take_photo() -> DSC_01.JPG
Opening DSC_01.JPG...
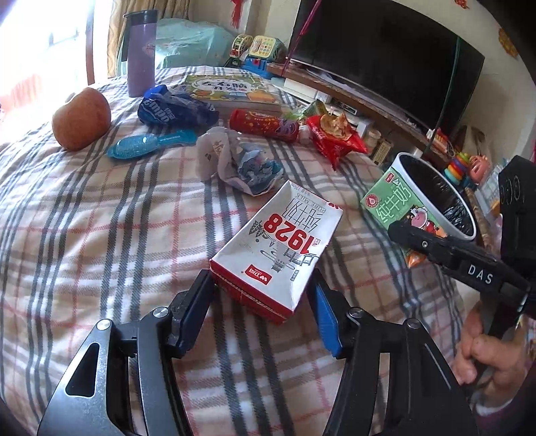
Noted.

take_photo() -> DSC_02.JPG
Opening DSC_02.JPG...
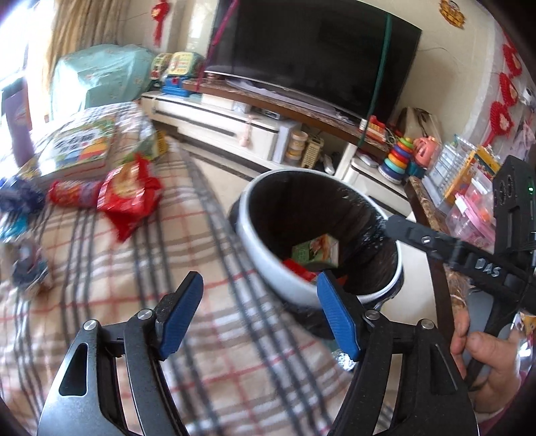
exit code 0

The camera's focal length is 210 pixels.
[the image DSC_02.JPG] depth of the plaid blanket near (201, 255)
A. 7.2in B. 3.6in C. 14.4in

A

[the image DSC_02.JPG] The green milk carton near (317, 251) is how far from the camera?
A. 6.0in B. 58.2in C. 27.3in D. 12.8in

D

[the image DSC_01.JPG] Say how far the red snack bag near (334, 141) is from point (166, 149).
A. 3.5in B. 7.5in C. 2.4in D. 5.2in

B

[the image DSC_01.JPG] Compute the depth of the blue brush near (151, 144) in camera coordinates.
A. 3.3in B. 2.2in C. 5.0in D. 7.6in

D

